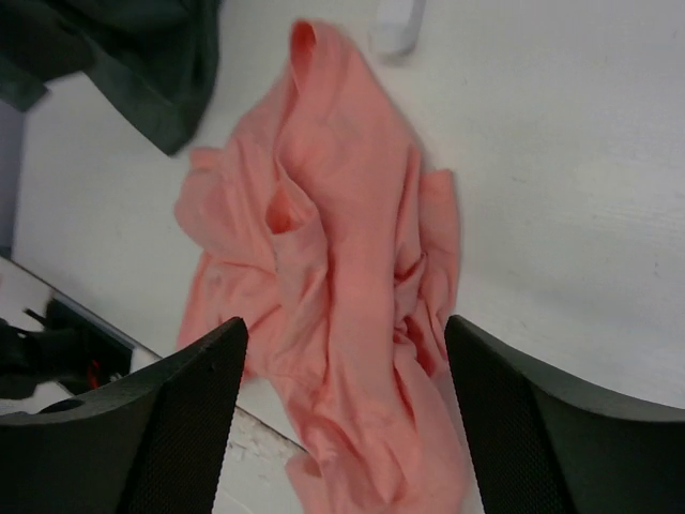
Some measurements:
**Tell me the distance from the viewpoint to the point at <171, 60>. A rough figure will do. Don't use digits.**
Four hundred twenty-one millimetres

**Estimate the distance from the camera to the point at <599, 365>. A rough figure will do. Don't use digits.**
Two hundred sixty-seven millimetres

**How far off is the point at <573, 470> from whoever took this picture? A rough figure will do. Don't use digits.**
Seventy millimetres

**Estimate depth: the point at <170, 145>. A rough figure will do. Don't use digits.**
Four hundred fifty-one millimetres

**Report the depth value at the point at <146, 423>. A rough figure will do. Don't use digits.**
Eighty-one millimetres

